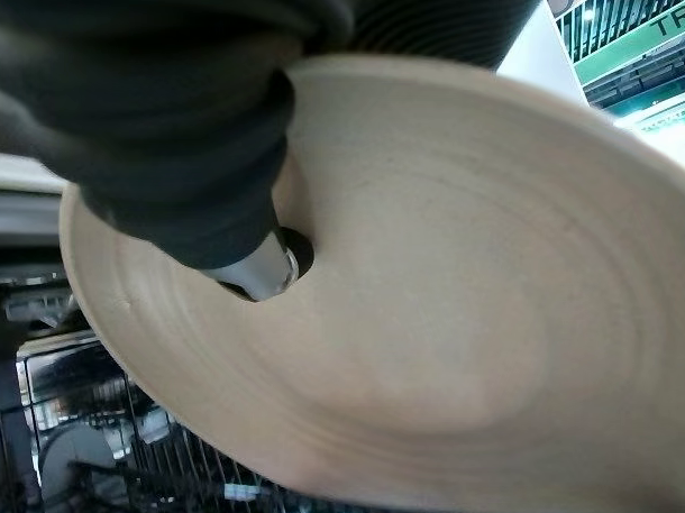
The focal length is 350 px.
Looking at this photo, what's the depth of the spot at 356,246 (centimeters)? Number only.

11.5

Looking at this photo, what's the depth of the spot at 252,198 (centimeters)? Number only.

6.6

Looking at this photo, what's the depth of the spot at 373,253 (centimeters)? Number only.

11.5

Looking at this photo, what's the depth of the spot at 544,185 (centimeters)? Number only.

8.0

